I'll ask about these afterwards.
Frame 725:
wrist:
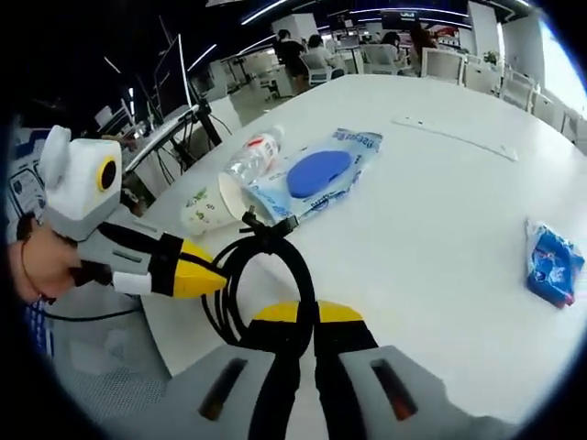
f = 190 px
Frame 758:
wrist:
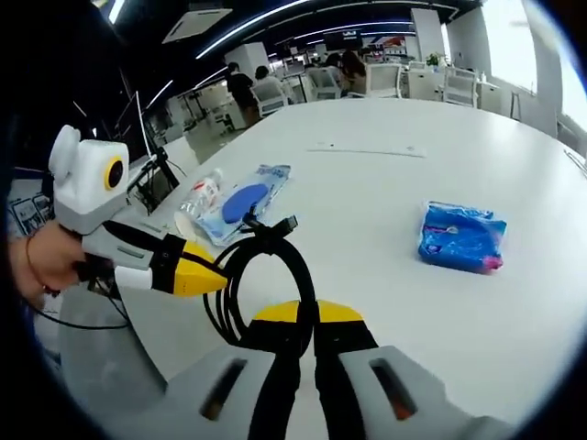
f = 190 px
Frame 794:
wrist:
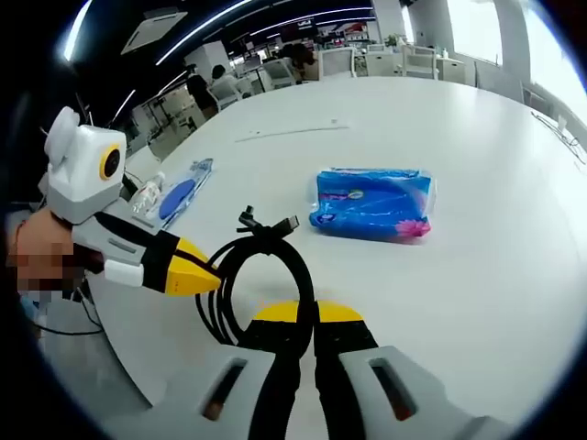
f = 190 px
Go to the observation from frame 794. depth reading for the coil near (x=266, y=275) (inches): 7
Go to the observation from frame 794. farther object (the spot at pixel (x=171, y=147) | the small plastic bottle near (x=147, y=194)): spot at pixel (x=171, y=147)
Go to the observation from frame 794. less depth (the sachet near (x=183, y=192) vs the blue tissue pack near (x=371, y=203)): blue tissue pack
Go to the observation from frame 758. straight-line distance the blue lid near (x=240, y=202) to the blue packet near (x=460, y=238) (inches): 15
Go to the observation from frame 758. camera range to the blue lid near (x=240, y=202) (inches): 15
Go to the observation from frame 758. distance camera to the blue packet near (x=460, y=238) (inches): 7
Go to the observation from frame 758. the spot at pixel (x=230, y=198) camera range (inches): 15
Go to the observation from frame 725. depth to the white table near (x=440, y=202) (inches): 8
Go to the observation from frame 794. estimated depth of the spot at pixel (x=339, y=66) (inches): 59
